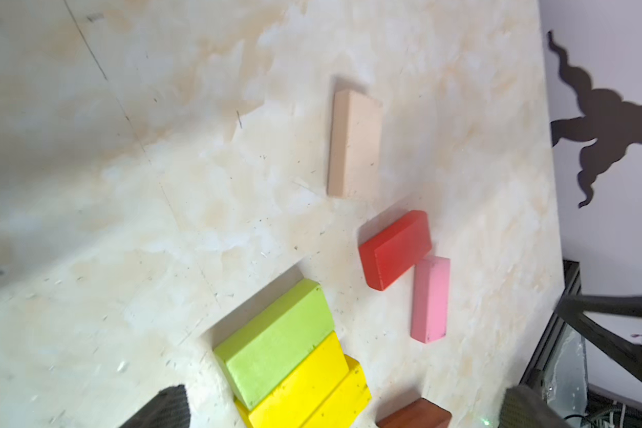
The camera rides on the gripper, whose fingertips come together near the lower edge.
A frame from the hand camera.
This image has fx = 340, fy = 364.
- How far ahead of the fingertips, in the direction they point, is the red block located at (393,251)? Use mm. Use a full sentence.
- The remaining forward travel before the fingers are even with the red block located at (393,251) is 136 millimeters.
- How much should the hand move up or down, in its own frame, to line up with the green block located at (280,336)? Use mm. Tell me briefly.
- Go 42 millimeters down.
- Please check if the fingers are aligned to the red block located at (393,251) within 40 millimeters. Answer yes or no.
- no
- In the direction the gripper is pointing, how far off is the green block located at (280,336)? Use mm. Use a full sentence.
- Along where the gripper points, the separation between its tips and the green block located at (280,336) is 67 millimeters.
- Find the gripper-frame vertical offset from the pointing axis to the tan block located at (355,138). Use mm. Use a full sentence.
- In the eye-in-hand camera, the up/down gap between the gripper's aim and the tan block located at (355,138) is 32 millimeters up.
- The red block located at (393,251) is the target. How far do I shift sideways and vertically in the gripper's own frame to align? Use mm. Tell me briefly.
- Go 36 millimeters right and 38 millimeters down.
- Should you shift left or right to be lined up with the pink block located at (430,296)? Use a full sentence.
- To center on the pink block located at (430,296), the arm must translate right.
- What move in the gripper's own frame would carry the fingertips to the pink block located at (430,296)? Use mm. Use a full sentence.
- It's 71 millimeters right, 87 millimeters down and 151 millimeters forward in the gripper's frame.
